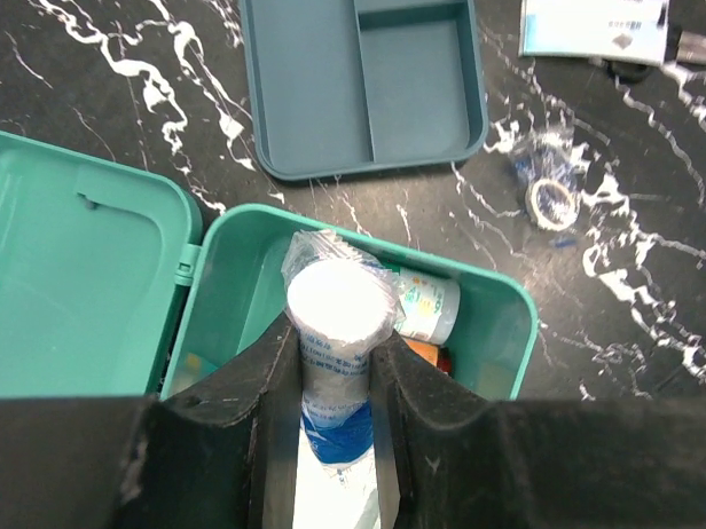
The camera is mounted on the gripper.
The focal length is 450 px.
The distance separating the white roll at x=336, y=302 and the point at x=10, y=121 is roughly 34.0 cm.
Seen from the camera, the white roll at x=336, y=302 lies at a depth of 11.8 cm.
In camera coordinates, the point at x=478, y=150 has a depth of 32.7 cm.
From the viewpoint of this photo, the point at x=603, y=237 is 33.0 cm away.
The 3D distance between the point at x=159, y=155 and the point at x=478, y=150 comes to 23.2 cm.
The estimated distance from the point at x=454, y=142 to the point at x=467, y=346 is 14.7 cm.
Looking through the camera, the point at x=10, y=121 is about 32.1 cm away.
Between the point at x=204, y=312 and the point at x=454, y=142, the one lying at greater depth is the point at x=454, y=142.
